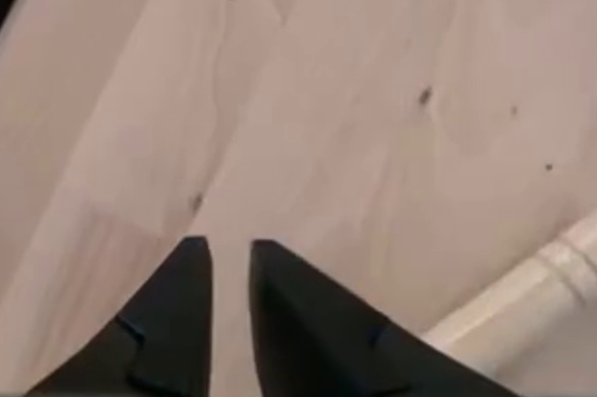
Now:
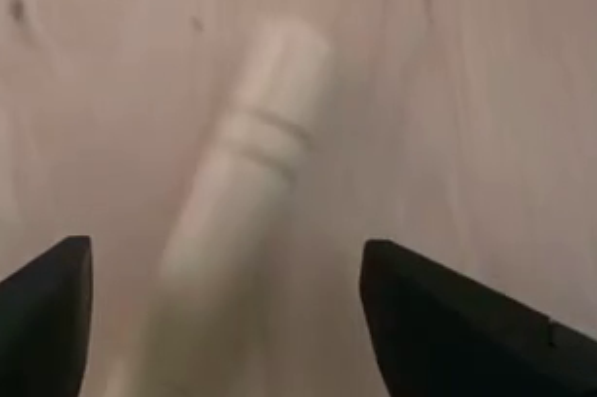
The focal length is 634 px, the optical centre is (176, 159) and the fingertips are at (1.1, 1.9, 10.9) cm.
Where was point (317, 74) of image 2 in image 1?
out of view
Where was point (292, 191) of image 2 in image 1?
[579, 316]
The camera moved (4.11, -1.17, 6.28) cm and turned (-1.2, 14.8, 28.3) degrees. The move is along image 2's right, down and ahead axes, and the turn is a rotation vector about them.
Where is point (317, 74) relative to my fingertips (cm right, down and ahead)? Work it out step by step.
Same point in image 1: out of view, so can't triangulate
Depth by eye: about 13.0 cm
Right of the camera = (x - centre x) * depth / focal length = (317 - 176) * 13.0 / 634 = 2.9 cm
Down from the camera = (y - centre y) * depth / focal length = (74 - 159) * 13.0 / 634 = -1.7 cm
From the fingertips = (right, down, depth) - fingertips = (2.9, -1.7, 13.0) - (1.1, 1.9, 10.9) = (1.8, -3.6, 2.1) cm
Between the fingers? no
